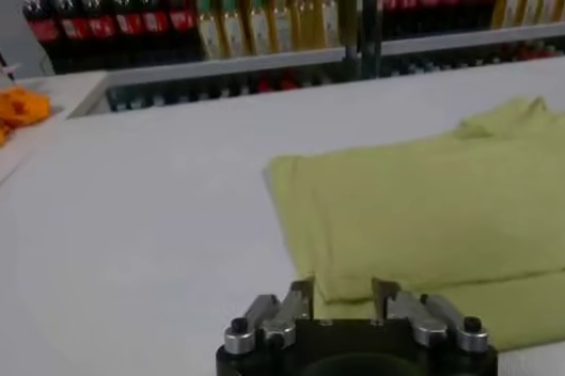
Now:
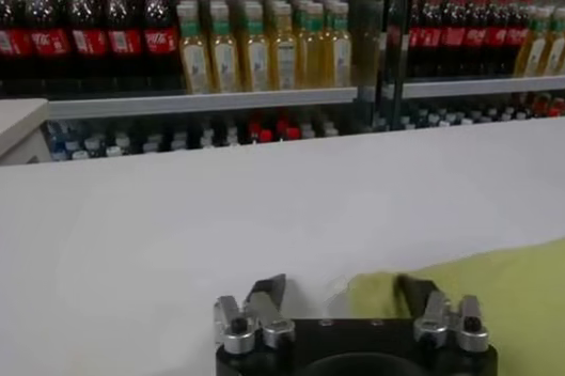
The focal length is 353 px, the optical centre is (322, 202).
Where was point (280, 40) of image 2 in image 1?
[277, 10]
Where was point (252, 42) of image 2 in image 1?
[254, 14]
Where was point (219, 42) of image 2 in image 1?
[227, 16]
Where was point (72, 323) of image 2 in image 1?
[146, 180]
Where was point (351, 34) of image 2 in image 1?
[337, 2]
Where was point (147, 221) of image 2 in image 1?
[177, 140]
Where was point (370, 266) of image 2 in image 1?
[290, 157]
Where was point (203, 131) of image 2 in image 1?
[221, 92]
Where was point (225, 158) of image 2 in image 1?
[223, 106]
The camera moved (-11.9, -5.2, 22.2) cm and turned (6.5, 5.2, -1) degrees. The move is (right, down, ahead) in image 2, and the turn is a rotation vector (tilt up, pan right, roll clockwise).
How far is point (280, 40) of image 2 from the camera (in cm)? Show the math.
Same point in image 1: (277, 10)
Lens distortion: small
Corrected for the turn = (277, 10) rotated by (-6.5, -5.2, 1) degrees = (250, 56)
Disparity in x = 250 − 280 = -30 px
Pixels from centre = 250 − 322 = -72 px
Depth = (focal length × move right − pixels from centre × move ahead) ÷ disparity = (353 × (-11.9) − (-72) × 22.2) ÷ (-30) = (-4200.7 − (-1598.4)) ÷ (-30) = -2602.3 ÷ (-30) = 86.7 cm
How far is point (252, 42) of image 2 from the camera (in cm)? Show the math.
Same point in image 1: (254, 14)
Lens distortion: small
Corrected for the turn = (254, 14) rotated by (-6.5, -5.2, 1) degrees = (227, 58)
Disparity in x = 227 − 252 = -25 px
Pixels from centre = 227 − 322 = -95 px
Depth = (focal length × move right − pixels from centre × move ahead) ÷ disparity = (353 × (-11.9) − (-95) × 22.2) ÷ (-25) = (-4200.7 − (-2109)) ÷ (-25) = -2091.7 ÷ (-25) = 83.7 cm
